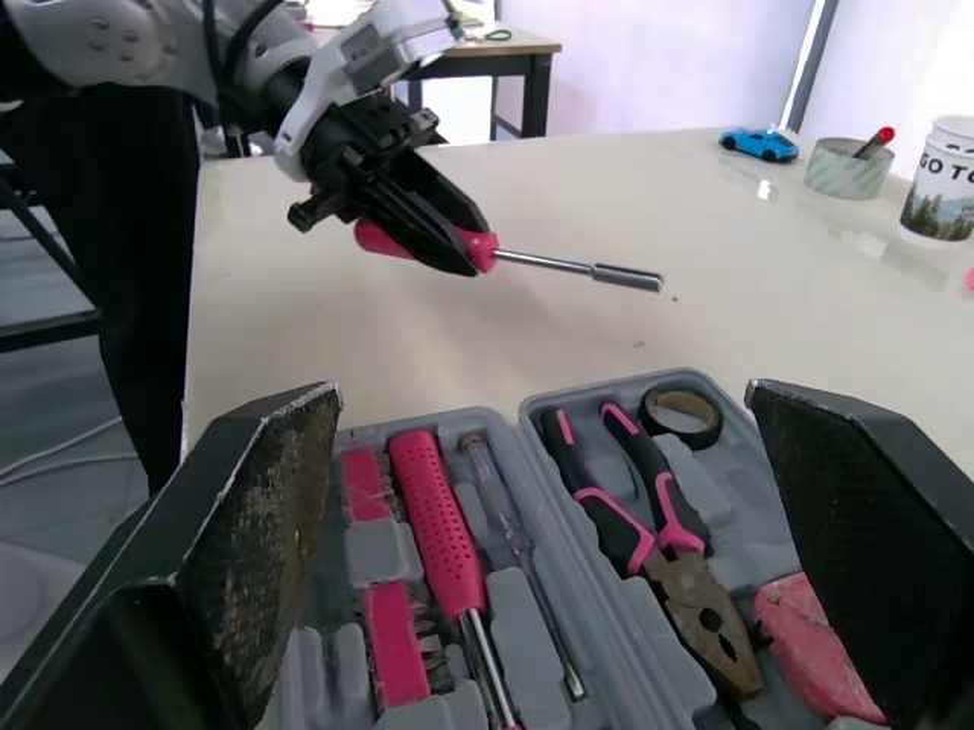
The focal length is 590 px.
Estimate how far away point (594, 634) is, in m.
0.222
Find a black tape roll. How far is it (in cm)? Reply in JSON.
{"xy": [677, 396], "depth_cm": 33.4}
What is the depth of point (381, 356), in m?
0.380
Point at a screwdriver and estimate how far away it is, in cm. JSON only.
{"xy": [484, 251], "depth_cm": 31.6}
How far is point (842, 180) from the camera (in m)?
0.635
